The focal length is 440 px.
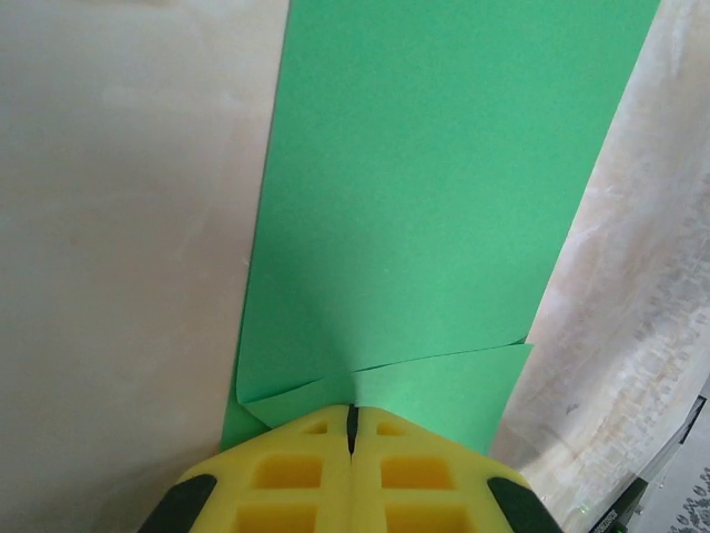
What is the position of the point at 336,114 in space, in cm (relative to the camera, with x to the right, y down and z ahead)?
(-0.2, -2.3, 6.4)

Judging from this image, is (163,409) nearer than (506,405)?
Yes

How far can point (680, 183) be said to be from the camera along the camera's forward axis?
17.6 centimetres

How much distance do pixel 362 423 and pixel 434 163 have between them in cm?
5.0

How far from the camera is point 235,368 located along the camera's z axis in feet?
0.23

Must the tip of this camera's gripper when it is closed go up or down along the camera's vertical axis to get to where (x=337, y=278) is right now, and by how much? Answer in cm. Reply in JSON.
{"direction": "up", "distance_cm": 3.3}

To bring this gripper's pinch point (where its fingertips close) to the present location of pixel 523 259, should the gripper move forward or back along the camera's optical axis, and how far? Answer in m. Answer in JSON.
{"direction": "forward", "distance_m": 0.021}

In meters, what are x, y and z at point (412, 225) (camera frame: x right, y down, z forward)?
(0.012, -0.008, 0.083)

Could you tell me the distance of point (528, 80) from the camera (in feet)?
0.29

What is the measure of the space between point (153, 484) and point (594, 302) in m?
0.16

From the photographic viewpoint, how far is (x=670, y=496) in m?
0.63

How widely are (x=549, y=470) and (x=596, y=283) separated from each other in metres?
0.12

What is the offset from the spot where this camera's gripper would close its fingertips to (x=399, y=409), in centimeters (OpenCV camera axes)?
(1.2, -0.1, 1.2)

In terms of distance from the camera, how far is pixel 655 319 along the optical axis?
23.6 centimetres

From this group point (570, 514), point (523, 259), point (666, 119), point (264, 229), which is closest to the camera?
point (264, 229)

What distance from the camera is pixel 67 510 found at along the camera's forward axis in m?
0.06

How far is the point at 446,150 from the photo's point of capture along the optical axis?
0.08 metres

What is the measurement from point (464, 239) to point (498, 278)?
0.02 meters

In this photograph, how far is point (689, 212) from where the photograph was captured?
7.85 inches

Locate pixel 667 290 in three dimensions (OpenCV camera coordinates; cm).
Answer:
(17.0, 1.1, 22.9)

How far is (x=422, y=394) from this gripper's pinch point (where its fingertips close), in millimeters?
24

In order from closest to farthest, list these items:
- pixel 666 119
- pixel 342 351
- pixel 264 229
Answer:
pixel 264 229
pixel 342 351
pixel 666 119

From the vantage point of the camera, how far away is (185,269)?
0.06 m

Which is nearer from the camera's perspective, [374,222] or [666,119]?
[374,222]

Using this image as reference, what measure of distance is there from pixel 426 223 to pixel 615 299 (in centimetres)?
13.6

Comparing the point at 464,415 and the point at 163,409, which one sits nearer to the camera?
the point at 163,409

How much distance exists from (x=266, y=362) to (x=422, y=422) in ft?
0.20
